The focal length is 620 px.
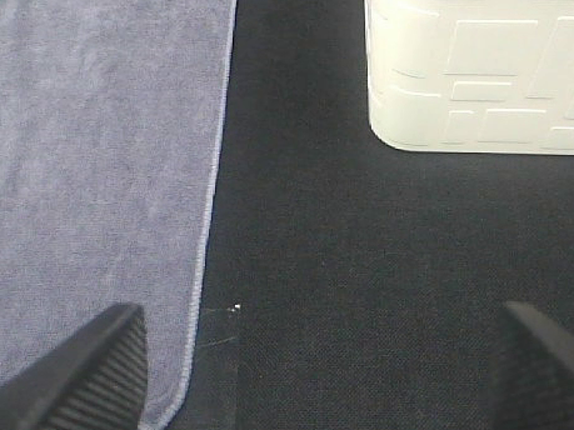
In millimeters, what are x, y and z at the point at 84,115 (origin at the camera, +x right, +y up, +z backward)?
(-151, 75, -476)

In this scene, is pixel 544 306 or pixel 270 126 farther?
pixel 270 126

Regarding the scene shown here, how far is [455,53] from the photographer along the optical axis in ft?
1.193

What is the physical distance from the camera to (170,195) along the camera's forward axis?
0.430 meters

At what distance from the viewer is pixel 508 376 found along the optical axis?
0.364 feet

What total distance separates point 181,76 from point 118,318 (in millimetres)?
413

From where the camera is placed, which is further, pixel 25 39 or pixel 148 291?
pixel 25 39

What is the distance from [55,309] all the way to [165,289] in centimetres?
6.4

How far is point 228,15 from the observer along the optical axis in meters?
0.542

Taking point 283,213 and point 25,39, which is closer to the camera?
point 283,213

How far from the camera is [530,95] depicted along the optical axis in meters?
0.389

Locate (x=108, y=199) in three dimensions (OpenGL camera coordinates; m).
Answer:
(-0.120, 0.011, -0.430)

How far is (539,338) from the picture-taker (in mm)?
100

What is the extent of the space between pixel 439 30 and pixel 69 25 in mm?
334

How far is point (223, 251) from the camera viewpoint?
1.324 feet

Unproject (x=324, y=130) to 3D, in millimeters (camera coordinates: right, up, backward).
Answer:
(28, 63, -462)

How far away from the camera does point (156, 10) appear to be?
54.7cm

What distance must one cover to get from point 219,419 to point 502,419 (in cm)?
25.1

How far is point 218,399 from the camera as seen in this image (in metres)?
0.349

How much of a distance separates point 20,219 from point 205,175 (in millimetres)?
122

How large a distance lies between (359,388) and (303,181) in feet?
0.488
